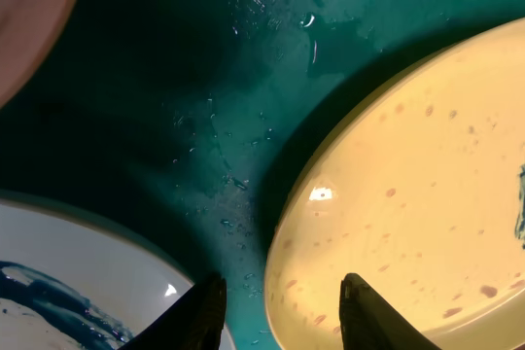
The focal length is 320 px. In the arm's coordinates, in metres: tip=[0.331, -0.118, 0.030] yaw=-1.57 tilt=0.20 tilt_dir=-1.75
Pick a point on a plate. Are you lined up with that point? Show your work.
Plate: pixel (440, 204)
Going straight down, the gripper lands at: (268, 237)
Gap right in the picture ~ 0.076 m
Gap up in the picture ~ 0.001 m
Picture right, in the arm's axes = (cos(yaw), sin(yaw)) = (cos(-1.57), sin(-1.57)) = (0.001, -1.000)
Picture up, in the arm's axes = (-sin(yaw), cos(yaw)) = (1.000, 0.001)
Move = gap right * picture right + gap up * picture up = 0.076 * (0.001, -1.000) + 0.001 * (1.000, 0.001) = (0.001, -0.076) m
Goal = tip + move = (0.331, -0.118) + (0.001, -0.076) = (0.332, -0.194) m
Distance to move = sqrt(0.001**2 + (-0.076)**2) = 0.076 m
Lined up (within 0.02 m)? 0.076 >= 0.02, so no
